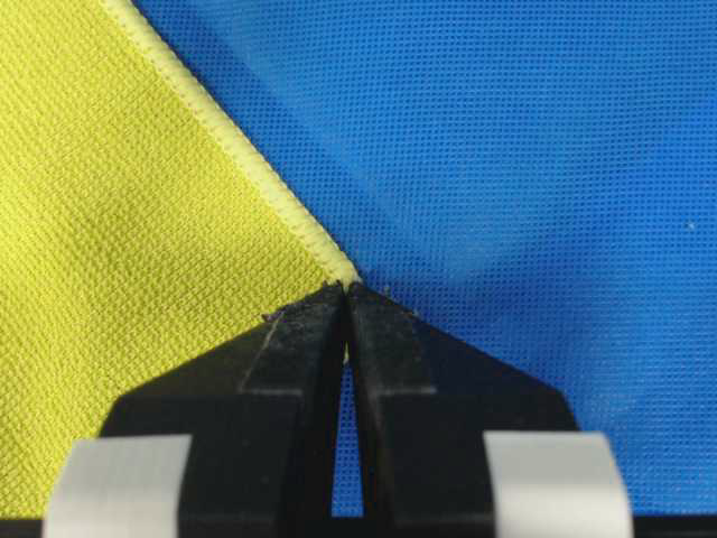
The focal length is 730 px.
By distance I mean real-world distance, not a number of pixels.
The Euclidean distance from the spot at pixel [30, 474] to the spot at pixel [262, 24] measures 0.116 m.
From the viewpoint of this photo, the spot at pixel [30, 474] is 0.164 m away.
Relative to the camera, the spot at pixel [654, 430] sits at a depth of 0.160 m.
